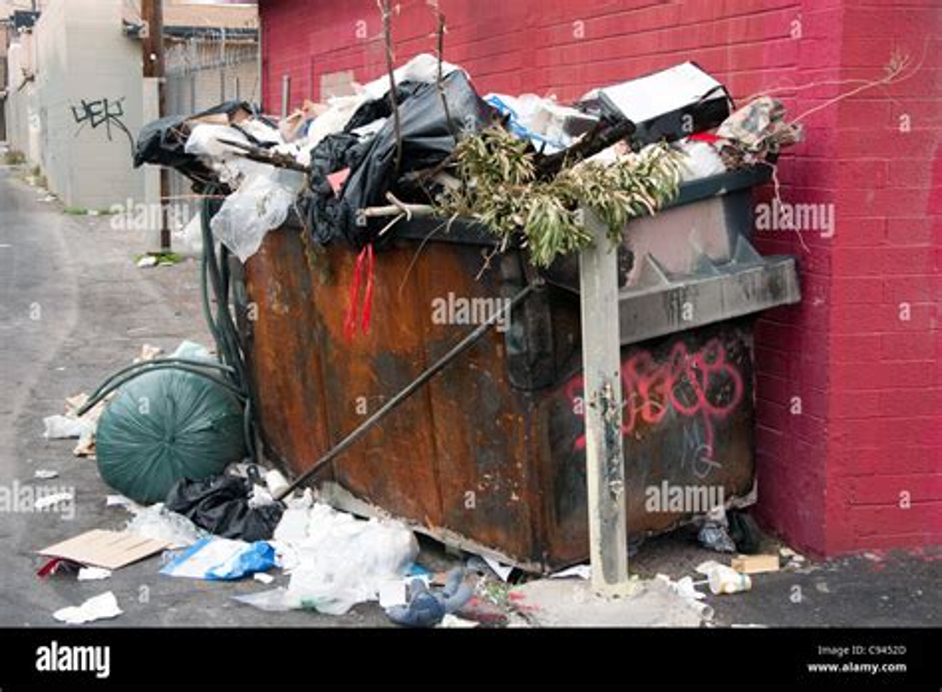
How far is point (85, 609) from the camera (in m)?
4.539
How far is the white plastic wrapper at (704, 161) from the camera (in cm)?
444.1
